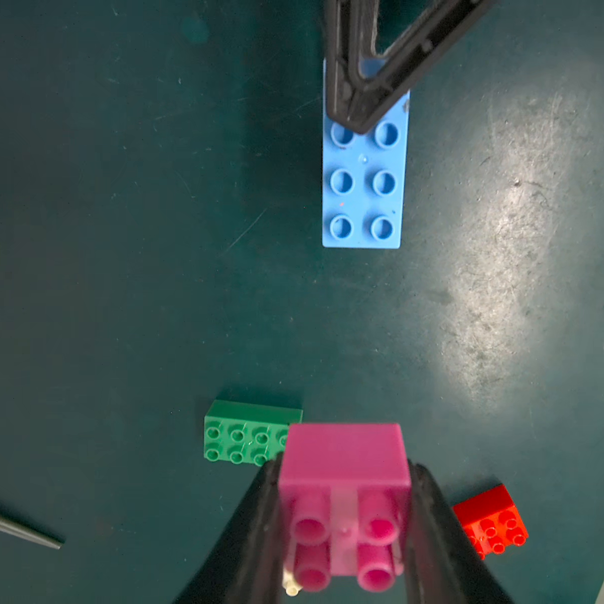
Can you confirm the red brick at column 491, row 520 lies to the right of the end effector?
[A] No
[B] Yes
[B]
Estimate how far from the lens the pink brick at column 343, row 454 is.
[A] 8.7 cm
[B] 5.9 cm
[A]
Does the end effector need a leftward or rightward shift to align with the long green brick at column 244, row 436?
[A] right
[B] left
[B]
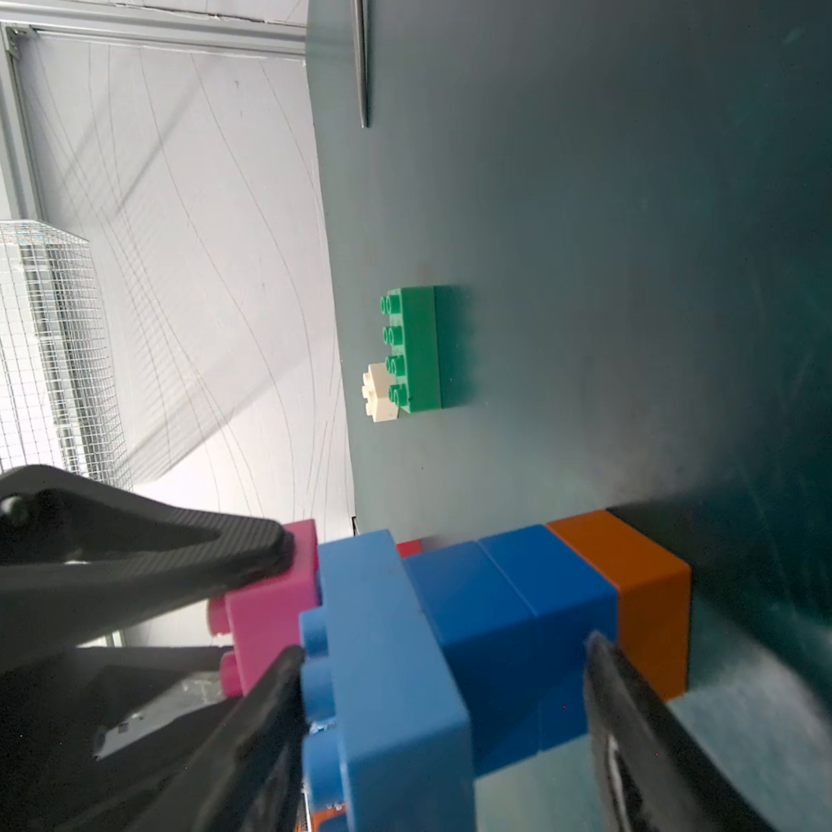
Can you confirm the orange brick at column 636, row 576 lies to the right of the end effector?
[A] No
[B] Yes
[B]
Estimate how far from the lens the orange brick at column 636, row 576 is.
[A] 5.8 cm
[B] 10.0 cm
[B]
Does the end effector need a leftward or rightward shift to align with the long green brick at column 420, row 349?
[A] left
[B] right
[A]
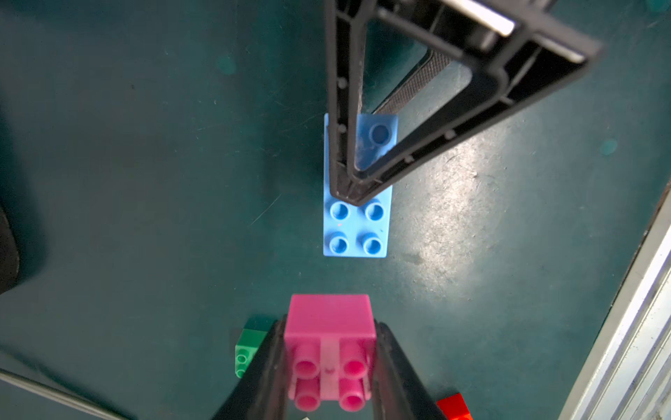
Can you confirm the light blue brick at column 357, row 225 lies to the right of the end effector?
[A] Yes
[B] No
[A]
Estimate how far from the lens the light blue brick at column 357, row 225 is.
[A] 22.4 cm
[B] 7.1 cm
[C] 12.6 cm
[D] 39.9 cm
[C]
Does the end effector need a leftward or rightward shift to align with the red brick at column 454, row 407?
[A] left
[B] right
[B]
